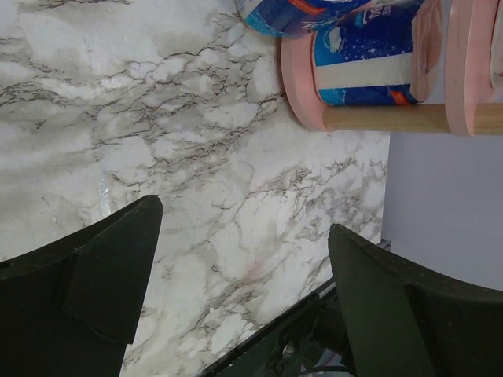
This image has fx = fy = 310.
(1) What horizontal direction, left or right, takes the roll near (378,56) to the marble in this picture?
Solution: left
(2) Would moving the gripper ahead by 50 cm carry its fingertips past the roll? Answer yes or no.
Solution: Yes
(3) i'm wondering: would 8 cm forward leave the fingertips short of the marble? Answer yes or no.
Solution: Yes
